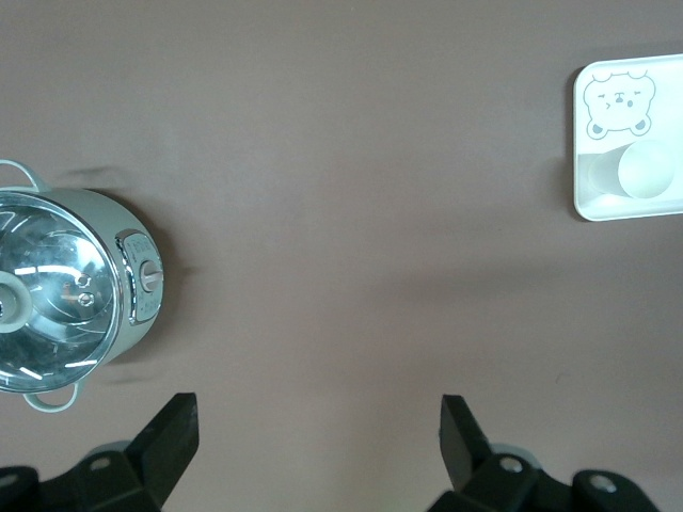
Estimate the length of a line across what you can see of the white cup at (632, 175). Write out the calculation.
Real span ~ 6.8 cm
Opposite edges: (632, 143), (632, 197)
Span in pixels = 197 - 143 = 54 px
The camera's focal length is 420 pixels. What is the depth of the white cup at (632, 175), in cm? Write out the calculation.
Distance from the camera = focal length * real span / span in pixels = 420 * 6.8 / 54 = 52.9 cm
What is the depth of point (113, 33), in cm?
55.9
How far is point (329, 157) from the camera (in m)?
0.591
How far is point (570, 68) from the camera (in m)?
0.579
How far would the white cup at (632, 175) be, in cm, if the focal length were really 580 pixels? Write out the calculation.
Distance from the camera = focal length * real span / span in pixels = 580 * 6.8 / 54 = 73.0 cm
